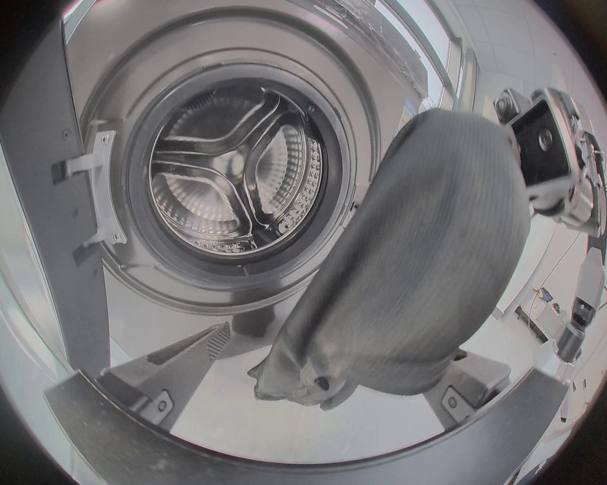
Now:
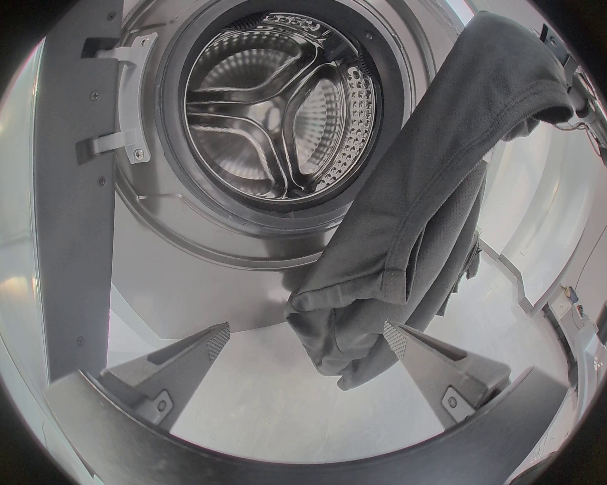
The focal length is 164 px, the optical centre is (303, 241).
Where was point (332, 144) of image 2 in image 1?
[292, 186]
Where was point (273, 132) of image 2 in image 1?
[238, 177]
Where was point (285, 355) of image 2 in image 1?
[254, 381]
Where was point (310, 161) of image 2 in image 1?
[271, 203]
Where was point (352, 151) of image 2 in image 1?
[310, 194]
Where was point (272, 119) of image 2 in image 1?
[236, 166]
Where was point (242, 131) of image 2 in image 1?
[208, 180]
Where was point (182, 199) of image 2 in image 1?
[155, 268]
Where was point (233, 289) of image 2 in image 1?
[202, 329]
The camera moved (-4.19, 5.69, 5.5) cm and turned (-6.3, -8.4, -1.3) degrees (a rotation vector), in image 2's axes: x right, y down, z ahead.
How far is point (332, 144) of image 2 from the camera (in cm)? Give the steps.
Same point in image 1: (292, 186)
Lens distortion: too large to triangulate
Estimated depth ≈ 46.2 cm
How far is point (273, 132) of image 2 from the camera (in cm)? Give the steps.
Same point in image 1: (238, 177)
Lens distortion: too large to triangulate
Estimated depth ≈ 37.1 cm
